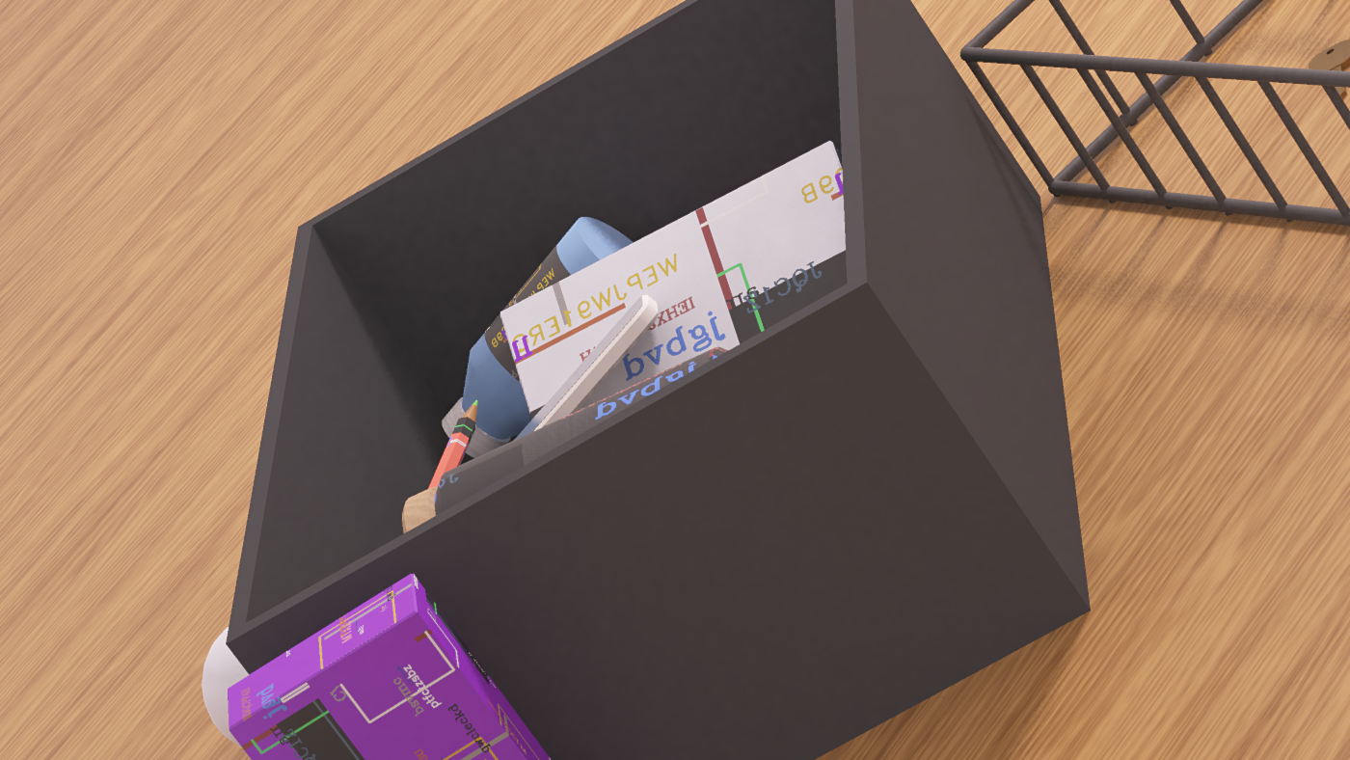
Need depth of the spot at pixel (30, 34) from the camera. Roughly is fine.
It's roughly 3.7m from the lens.
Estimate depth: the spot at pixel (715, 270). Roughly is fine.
The camera is 2.3m from the spot at pixel (715, 270).
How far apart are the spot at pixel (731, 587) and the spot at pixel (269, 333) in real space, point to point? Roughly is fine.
That's roughly 0.8m.
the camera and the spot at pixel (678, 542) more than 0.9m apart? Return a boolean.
true
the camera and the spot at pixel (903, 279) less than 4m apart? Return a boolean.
true
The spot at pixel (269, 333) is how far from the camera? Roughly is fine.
3.0m.
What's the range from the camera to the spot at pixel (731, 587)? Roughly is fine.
It's about 2.2m away.
